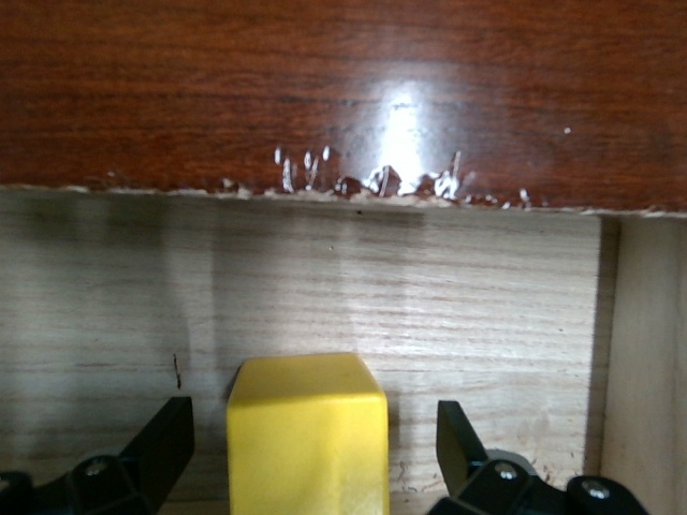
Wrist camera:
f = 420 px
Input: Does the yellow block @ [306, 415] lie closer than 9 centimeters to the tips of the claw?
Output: Yes
